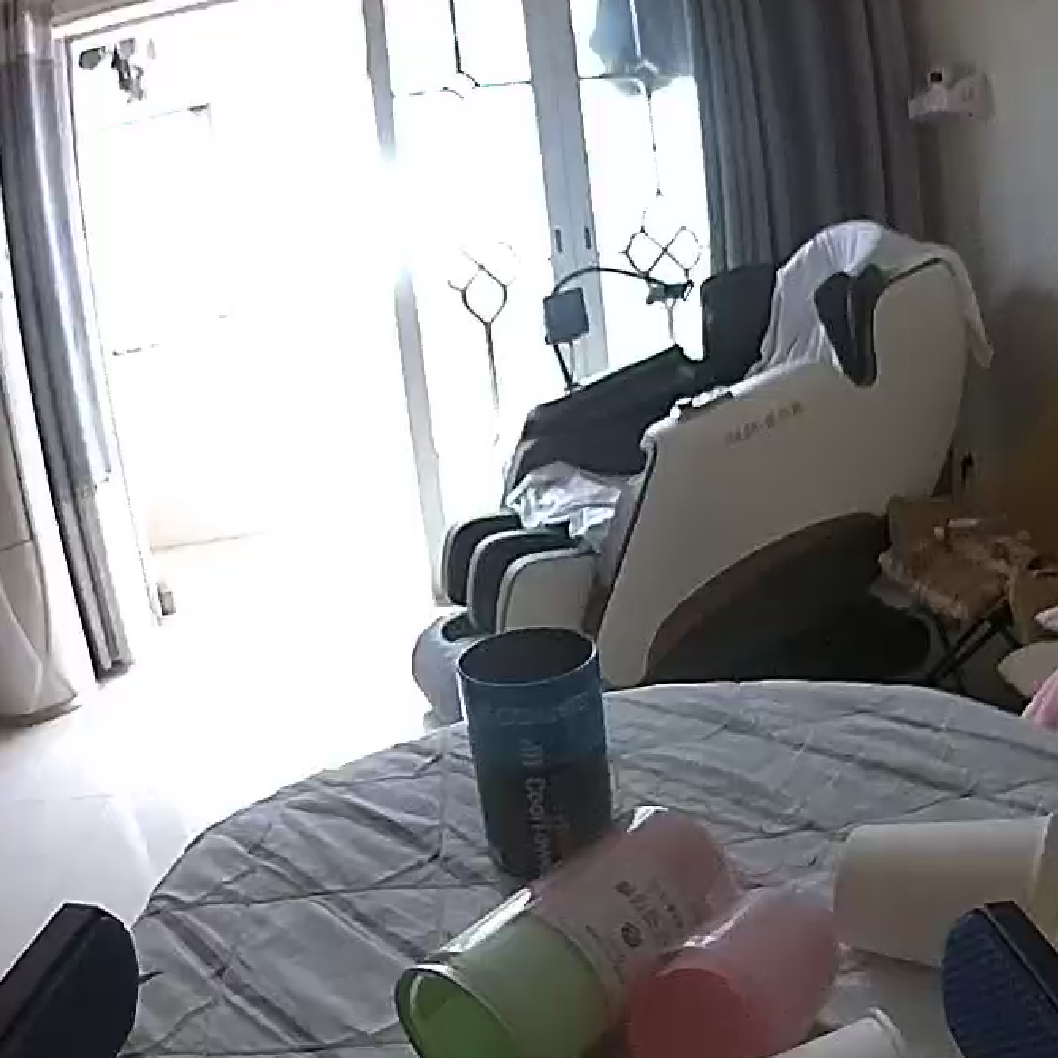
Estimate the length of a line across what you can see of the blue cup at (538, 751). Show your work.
Physical size ≈ 6.1 cm
Edges: (474, 762), (606, 741)
Size in pixels = √((606 - 474)² + (762 - 741)²) = 134 px
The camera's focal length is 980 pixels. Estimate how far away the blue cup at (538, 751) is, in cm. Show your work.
Depth = focal length · physical size / size in pixels = 980 · 6.1 / 134 = 44.6 cm
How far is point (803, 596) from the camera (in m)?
2.039
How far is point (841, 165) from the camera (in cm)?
253.1
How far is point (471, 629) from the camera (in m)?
2.188
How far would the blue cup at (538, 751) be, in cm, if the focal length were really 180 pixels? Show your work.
Depth = focal length · physical size / size in pixels = 180 · 6.1 / 134 = 8.2 cm
